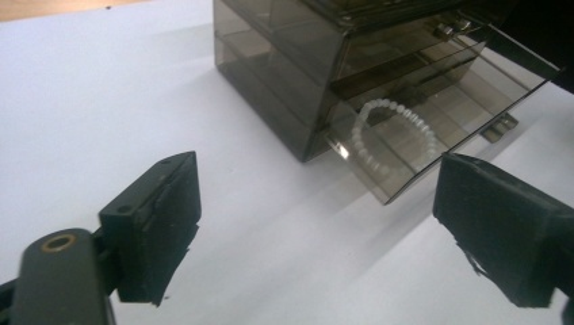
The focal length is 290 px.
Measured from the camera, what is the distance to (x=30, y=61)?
0.243 metres

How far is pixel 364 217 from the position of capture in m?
0.200

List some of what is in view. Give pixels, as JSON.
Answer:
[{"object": "bracelet", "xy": [395, 133]}]

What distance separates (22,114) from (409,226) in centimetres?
28.5

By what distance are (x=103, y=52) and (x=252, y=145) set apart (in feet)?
0.563

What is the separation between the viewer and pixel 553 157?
27.3 cm

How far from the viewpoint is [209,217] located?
0.182 meters

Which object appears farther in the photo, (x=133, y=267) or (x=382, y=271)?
(x=382, y=271)

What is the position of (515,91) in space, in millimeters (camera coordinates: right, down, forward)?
(220, -69, 281)

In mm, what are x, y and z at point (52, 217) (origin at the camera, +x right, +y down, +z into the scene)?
(-135, 31, 167)

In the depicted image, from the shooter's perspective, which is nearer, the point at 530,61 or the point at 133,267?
the point at 133,267

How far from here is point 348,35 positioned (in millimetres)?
142

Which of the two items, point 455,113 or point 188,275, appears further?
point 455,113

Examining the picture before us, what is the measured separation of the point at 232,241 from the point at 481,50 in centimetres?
30.2

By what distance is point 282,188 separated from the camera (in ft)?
0.670

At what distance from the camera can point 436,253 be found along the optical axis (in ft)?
0.627

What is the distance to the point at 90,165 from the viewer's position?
0.191 meters

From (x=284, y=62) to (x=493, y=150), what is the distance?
21.3 cm
